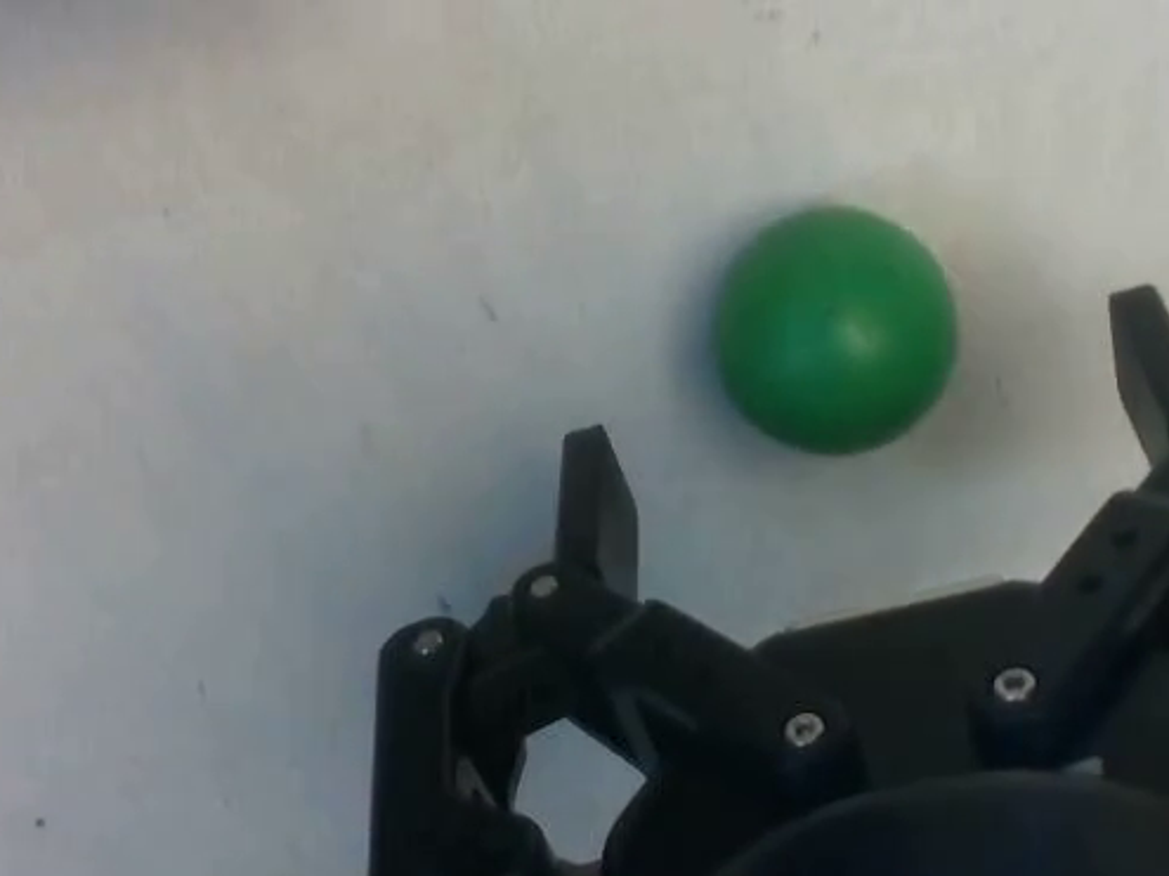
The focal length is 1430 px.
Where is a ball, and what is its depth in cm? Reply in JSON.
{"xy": [837, 327], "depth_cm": 23.8}
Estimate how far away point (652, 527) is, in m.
0.304
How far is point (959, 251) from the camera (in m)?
0.273
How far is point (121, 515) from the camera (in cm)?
29.0
